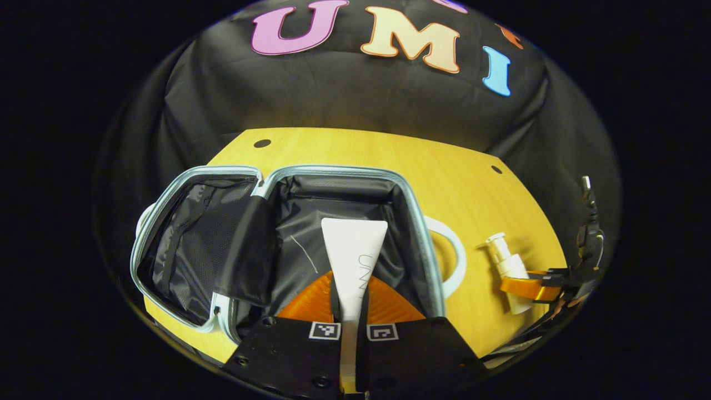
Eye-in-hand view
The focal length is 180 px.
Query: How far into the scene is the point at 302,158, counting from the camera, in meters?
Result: 0.435
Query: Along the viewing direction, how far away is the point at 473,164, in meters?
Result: 0.528
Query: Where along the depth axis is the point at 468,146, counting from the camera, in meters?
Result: 0.618
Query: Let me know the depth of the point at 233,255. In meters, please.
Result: 0.151
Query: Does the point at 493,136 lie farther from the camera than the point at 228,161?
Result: yes
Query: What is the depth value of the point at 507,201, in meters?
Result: 0.401
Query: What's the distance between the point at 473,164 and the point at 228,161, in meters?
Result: 0.804
